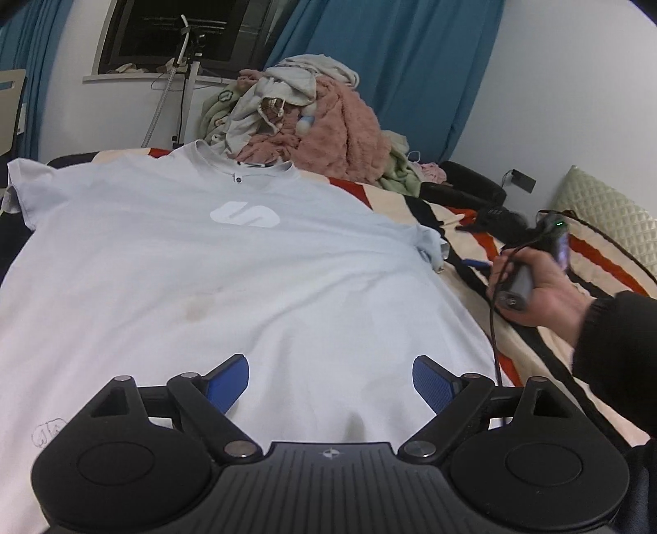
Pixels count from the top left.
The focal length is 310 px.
<question>Is a pale blue T-shirt visible? (Y/N)</question>
<answer>Y</answer>
<question>What's the front-to-back distance from pixel (x=160, y=210) to pixel (x=117, y=139), relative to the camera?</question>
<answer>About 853 mm</answer>
<question>Say how far pixel (x=365, y=111) is from the striped bed at (x=530, y=357).</question>
<answer>About 1216 mm</answer>
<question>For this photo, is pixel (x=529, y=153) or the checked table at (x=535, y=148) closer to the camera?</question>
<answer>No checked table in view</answer>
